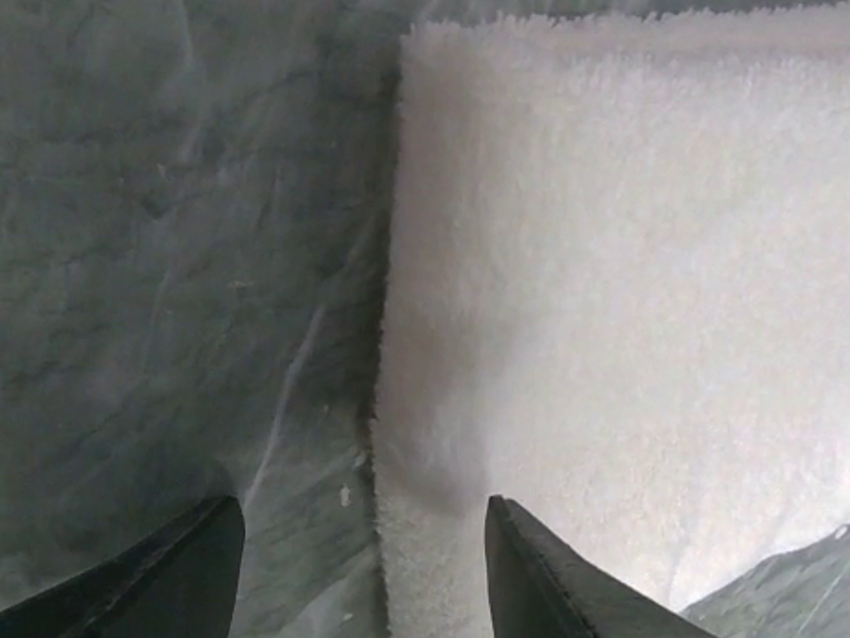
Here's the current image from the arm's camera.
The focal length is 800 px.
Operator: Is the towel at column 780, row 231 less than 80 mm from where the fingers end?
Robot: No.
